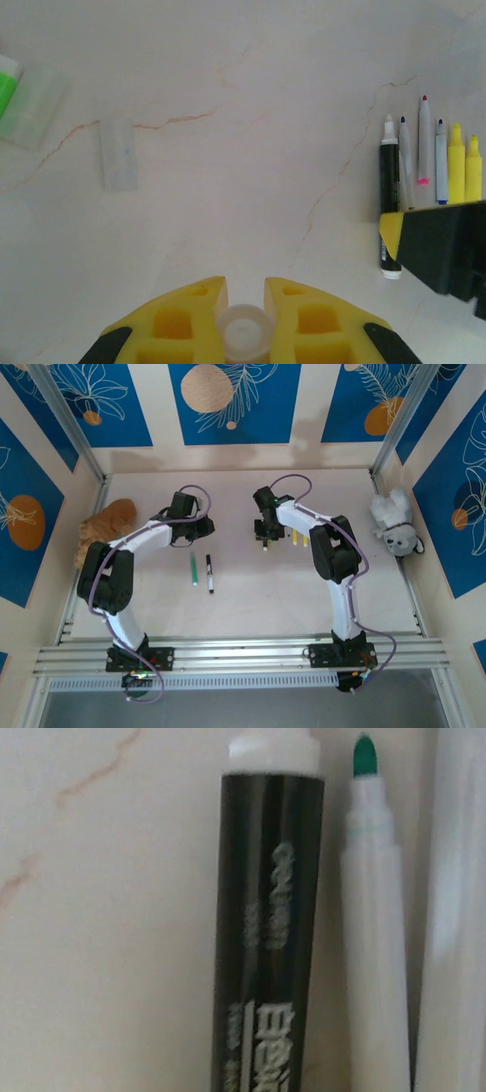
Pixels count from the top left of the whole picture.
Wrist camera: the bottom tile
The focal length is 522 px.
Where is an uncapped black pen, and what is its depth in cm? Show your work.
Position in the image: (270, 964)
Endpoints: (215, 975), (309, 978)
Apparent span = √((309 - 215)² + (978 - 975)²) = 94 px
True span ≈ 1.4 cm
Depth = focal length × true span / apparent span = 522 × 1.4 / 94 = 7.8 cm
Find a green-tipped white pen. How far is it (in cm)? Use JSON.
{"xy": [376, 937], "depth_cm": 7.9}
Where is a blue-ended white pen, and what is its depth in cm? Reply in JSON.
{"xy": [463, 898], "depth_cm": 7.5}
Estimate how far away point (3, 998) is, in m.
0.096
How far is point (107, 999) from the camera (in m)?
0.094
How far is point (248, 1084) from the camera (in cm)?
7.6
